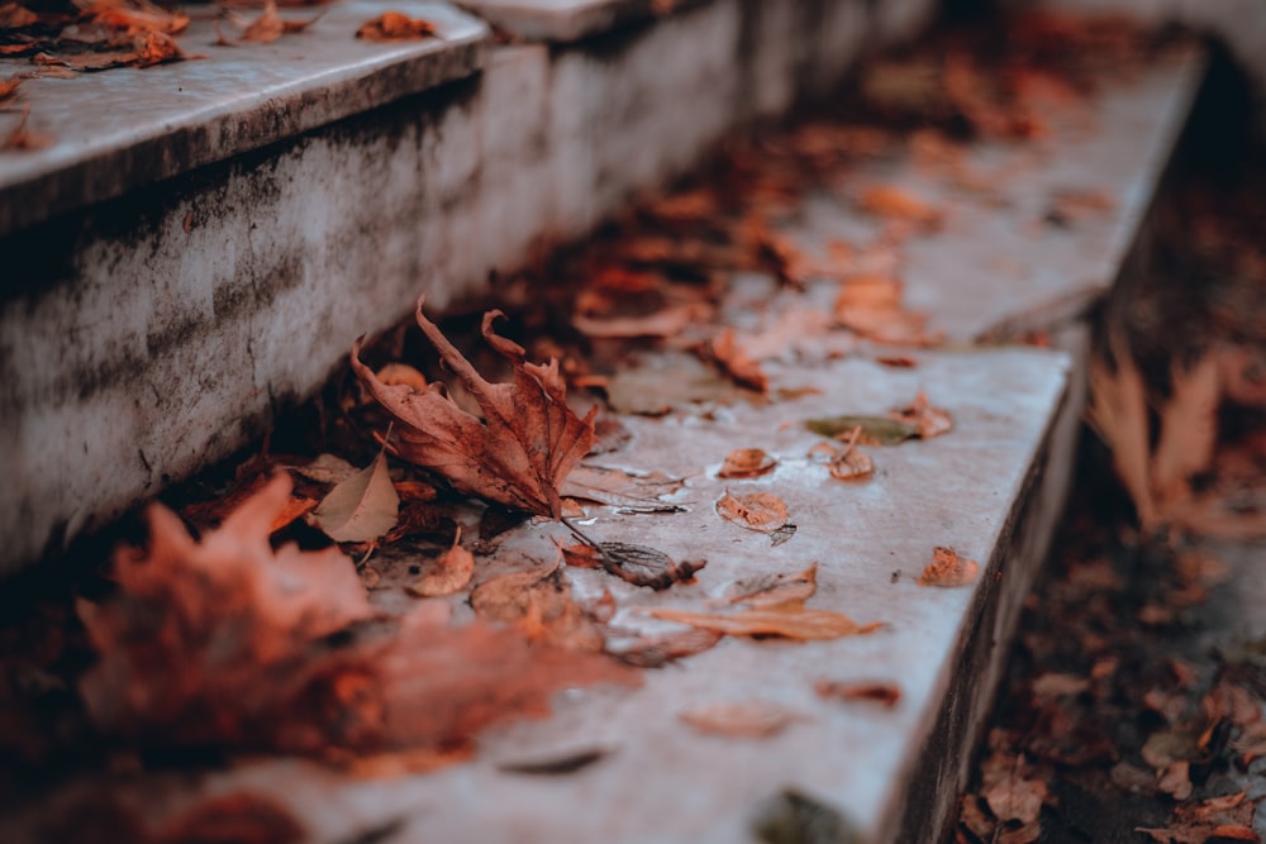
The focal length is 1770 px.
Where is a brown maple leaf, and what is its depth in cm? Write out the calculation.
Pixel: (504, 430)
Endpoints: (352, 359), (575, 463)
Apparent size = sqrt((575 - 352)^2 + (463 - 359)^2) = 246 px
True size ≈ 9.6 cm
Distance = focal length * true size / apparent size = 1770 * 9.6 / 246 = 69.1 cm
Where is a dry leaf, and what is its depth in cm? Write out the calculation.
Pixel: (220, 634)
Endpoints: (81, 687), (357, 581)
Apparent size = sqrt((357 - 81)^2 + (687 - 581)^2) = 296 px
True size ≈ 9.2 cm
Distance = focal length * true size / apparent size = 1770 * 9.2 / 296 = 55.0 cm
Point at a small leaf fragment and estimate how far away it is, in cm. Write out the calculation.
Pixel: (772, 621)
Endpoints: (651, 614), (881, 626)
Apparent size = sqrt((881 - 651)^2 + (626 - 614)^2) = 230 px
True size ≈ 8.2 cm
Distance = focal length * true size / apparent size = 1770 * 8.2 / 230 = 63.1 cm
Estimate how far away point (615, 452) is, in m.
0.76
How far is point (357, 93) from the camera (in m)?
0.73
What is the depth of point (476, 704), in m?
0.57
